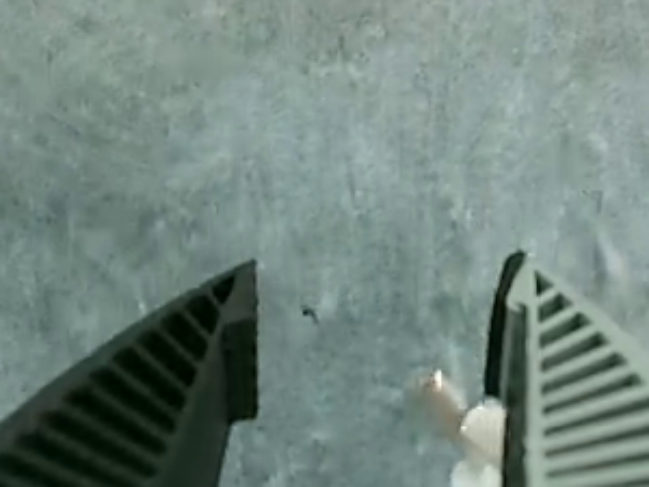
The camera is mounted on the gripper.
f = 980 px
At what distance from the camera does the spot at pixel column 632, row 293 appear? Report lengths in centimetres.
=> 21.8 cm
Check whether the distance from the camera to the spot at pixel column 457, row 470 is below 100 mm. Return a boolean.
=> false
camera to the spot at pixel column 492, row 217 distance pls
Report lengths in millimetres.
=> 219 mm
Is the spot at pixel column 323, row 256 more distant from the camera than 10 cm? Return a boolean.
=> true
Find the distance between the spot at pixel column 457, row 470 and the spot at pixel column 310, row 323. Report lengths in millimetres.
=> 43 mm
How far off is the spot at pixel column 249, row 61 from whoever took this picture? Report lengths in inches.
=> 8.8 in
